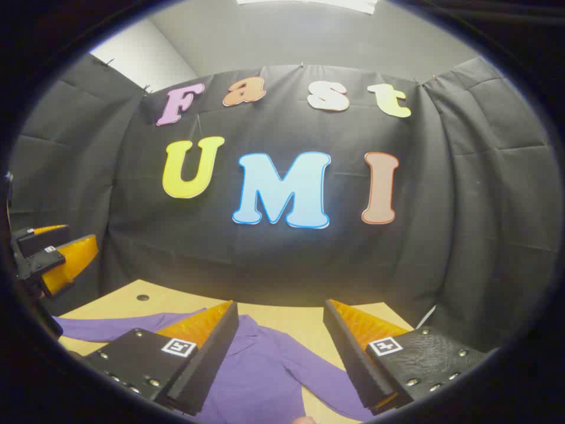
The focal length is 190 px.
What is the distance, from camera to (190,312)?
1.584ft

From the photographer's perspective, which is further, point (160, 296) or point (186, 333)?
point (160, 296)

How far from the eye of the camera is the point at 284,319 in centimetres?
52.3

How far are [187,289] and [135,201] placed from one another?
535mm

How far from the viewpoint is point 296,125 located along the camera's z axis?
68.5cm

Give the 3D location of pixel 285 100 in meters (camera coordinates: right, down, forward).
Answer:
(0.013, -0.559, 0.705)

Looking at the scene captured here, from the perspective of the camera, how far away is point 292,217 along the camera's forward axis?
64.2cm

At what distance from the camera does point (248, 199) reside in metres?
0.674

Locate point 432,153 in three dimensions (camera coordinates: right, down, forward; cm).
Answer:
(67.2, -30.2, 60.9)

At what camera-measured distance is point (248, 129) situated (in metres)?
0.710

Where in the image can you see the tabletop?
[100, 309]

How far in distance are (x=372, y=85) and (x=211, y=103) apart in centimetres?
82.1

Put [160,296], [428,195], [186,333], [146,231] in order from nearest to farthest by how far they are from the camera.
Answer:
[186,333]
[160,296]
[428,195]
[146,231]

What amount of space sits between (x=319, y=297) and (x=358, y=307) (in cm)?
16.2

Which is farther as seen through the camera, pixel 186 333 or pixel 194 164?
pixel 194 164

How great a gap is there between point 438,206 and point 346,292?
1.839ft

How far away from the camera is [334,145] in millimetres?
658

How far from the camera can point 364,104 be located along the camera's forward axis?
0.664m
